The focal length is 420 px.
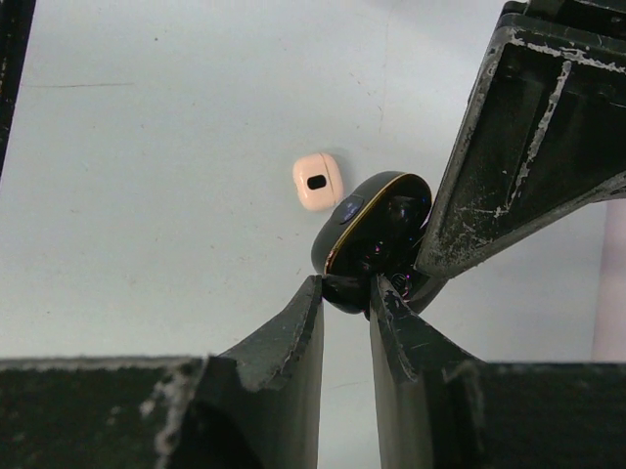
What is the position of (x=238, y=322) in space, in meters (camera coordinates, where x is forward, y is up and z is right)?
(0.394, -0.081, -0.068)

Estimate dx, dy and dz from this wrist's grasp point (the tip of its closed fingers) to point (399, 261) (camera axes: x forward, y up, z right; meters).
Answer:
(0.007, 0.008, 0.020)

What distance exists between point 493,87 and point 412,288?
7.4cm

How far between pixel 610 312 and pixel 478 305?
9.00 inches

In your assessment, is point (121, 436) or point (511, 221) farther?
point (511, 221)

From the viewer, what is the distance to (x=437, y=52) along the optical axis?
0.47 m

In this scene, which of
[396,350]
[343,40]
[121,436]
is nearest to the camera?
[121,436]

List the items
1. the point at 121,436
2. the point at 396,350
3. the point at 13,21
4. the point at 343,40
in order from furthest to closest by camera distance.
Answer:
the point at 343,40 → the point at 13,21 → the point at 396,350 → the point at 121,436

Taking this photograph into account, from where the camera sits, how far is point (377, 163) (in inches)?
17.54

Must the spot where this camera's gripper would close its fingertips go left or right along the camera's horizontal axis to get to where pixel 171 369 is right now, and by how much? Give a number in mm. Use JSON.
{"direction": "left", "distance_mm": 24}

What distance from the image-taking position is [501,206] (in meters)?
0.14

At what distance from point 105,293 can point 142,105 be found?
0.524 ft

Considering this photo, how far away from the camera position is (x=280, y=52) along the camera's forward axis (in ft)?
1.34

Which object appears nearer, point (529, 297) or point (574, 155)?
point (574, 155)

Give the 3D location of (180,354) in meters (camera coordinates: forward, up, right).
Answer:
(0.376, -0.104, -0.114)

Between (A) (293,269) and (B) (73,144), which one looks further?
(A) (293,269)

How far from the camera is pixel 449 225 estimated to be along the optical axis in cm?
13.8

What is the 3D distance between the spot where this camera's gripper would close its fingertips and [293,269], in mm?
267

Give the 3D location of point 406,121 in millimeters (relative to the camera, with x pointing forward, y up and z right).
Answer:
(458, 125, 104)

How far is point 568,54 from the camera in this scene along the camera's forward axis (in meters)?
0.12

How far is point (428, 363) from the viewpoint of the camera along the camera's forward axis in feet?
0.24

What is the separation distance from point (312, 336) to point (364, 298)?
62 millimetres

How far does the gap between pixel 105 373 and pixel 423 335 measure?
0.222 feet

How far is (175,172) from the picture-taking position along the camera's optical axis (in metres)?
0.38

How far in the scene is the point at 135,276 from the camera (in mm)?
364

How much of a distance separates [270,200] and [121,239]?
0.428 feet

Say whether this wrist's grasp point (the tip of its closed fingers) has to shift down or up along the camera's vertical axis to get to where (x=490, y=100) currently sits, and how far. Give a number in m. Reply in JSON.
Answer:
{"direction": "up", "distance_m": 0.062}
